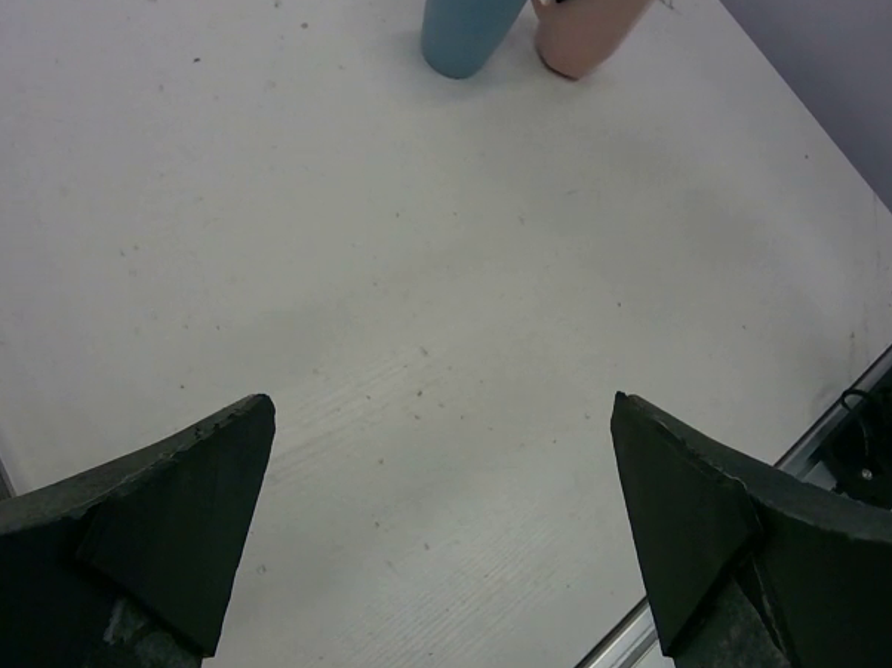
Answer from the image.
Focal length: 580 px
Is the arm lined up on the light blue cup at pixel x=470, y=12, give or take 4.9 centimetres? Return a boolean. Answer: True
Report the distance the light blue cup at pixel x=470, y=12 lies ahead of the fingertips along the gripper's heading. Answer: 14.9 inches
